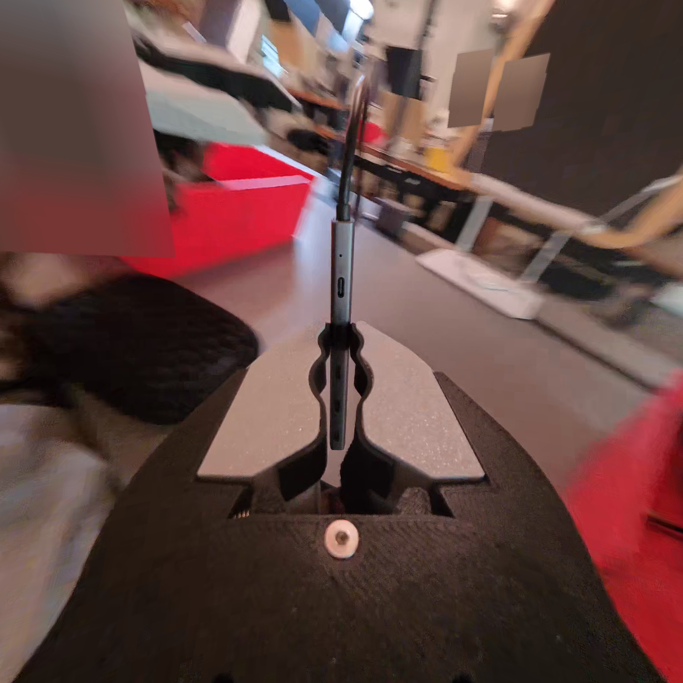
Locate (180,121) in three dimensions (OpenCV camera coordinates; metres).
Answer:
(-0.076, -0.104, 0.135)

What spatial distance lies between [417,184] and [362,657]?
2100 mm

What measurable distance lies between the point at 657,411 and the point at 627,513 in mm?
132

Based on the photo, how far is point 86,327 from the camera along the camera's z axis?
0.231 meters

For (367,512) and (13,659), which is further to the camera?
(367,512)

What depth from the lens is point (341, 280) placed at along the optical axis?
121mm

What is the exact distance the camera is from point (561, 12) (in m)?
0.414

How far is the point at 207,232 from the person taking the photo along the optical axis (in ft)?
1.108

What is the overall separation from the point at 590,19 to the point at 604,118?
13.7 centimetres

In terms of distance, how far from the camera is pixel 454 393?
0.086 metres

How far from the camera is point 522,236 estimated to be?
411.5cm

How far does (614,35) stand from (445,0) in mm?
5184

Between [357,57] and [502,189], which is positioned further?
[357,57]

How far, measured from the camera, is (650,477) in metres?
0.163

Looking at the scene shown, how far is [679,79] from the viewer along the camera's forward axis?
0.360 m

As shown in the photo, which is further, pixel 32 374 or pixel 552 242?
pixel 552 242

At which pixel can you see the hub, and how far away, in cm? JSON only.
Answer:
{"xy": [342, 280], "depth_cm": 12.1}

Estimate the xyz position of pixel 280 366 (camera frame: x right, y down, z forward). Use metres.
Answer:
(-0.020, 0.009, 0.097)
